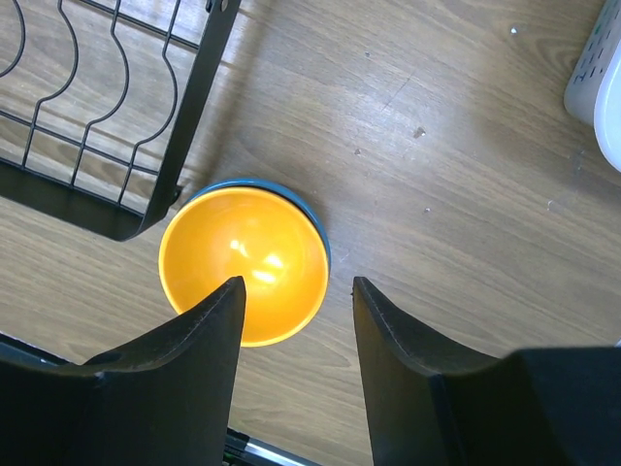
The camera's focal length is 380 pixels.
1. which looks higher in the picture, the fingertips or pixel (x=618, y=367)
The fingertips.
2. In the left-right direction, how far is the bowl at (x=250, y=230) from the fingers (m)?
Left by 0.039 meters.
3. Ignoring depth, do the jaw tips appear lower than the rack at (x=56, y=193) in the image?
Yes.
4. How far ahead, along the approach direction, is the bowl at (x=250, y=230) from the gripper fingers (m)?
0.103 meters.
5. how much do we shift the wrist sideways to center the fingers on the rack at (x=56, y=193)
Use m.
Left by 0.180 meters.
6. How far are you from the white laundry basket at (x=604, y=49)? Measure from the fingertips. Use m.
0.227 meters.
